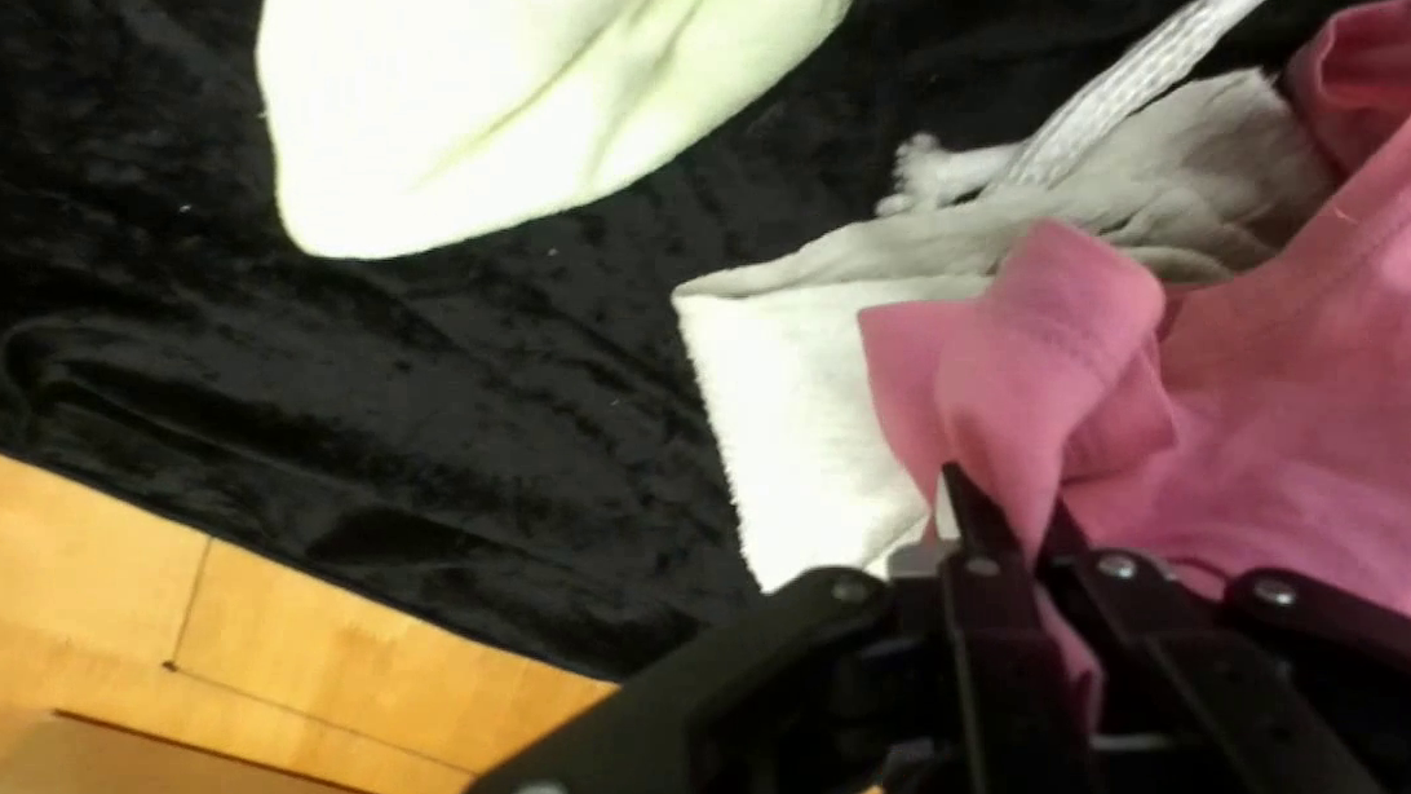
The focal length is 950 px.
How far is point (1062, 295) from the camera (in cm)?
17.2
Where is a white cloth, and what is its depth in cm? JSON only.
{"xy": [501, 64], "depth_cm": 23.4}
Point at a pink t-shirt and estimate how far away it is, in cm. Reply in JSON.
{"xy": [1237, 471], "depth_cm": 17.5}
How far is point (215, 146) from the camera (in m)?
0.275
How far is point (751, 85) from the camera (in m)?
0.254
